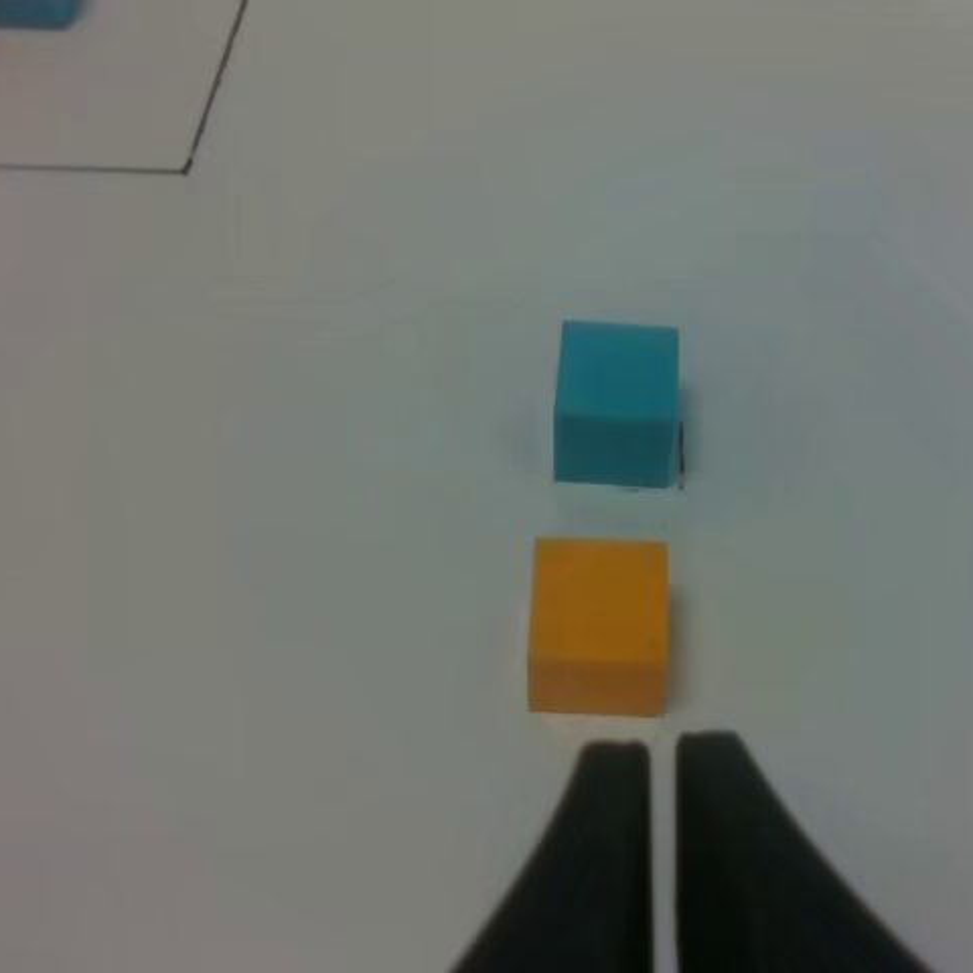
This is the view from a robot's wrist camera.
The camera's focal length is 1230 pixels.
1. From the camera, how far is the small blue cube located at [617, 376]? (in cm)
I'd say 41.1 centimeters.
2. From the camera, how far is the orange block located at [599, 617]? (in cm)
I'd say 35.8 centimeters.
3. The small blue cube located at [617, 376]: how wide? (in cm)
I'd estimate 4.0 centimeters.
